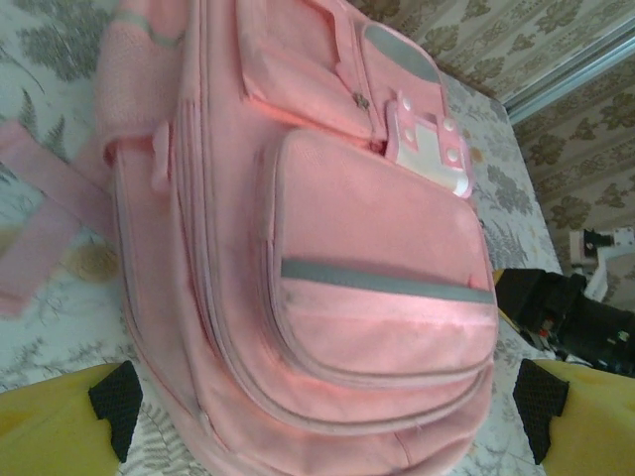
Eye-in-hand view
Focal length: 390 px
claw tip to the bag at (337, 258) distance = 12.4cm.
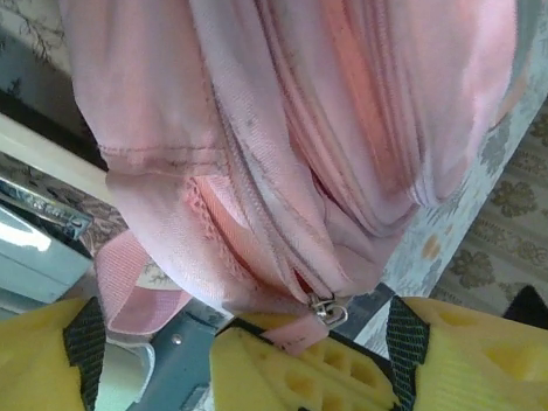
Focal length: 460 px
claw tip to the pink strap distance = 14.9cm.
